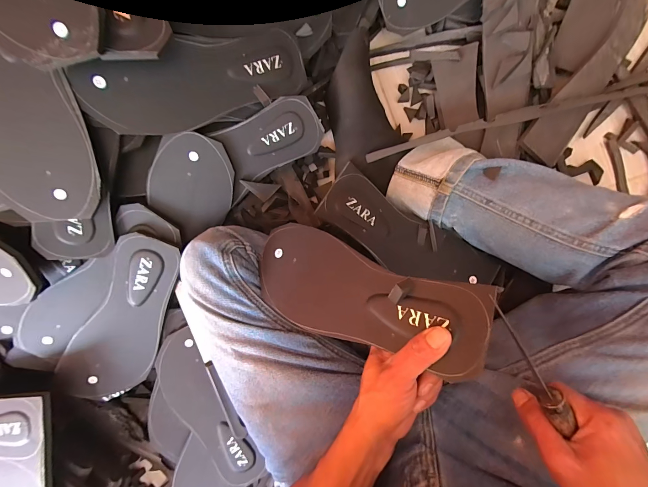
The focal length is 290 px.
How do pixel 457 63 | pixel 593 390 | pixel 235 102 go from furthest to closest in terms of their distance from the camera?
pixel 457 63, pixel 235 102, pixel 593 390

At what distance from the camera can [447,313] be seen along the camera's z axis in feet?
0.798

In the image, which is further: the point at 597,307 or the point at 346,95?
the point at 346,95

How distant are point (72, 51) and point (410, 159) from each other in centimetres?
35.7

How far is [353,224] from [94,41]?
12.27 inches

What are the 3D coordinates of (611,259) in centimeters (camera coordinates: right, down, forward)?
(29.5, 1.6, 30.2)

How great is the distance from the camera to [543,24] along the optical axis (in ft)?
1.289

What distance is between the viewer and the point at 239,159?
39.2 cm

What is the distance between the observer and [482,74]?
40.4 centimetres

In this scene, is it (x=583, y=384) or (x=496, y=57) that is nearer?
(x=583, y=384)

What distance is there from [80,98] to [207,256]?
0.669 ft

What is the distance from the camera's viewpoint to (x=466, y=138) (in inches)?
16.06

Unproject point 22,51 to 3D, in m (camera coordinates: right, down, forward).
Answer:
(-0.267, -0.169, 0.260)

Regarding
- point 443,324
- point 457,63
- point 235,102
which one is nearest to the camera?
point 443,324

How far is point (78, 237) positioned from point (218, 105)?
22.8 cm

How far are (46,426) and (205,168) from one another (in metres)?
0.367

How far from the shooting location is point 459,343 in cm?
23.5

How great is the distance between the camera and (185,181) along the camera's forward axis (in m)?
0.379

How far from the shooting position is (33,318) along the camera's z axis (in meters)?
0.377

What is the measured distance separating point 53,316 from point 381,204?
45.7cm

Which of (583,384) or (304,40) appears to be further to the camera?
(304,40)

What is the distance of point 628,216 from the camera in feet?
0.956

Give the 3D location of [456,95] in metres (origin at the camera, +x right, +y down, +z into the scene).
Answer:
(0.184, -0.205, 0.408)
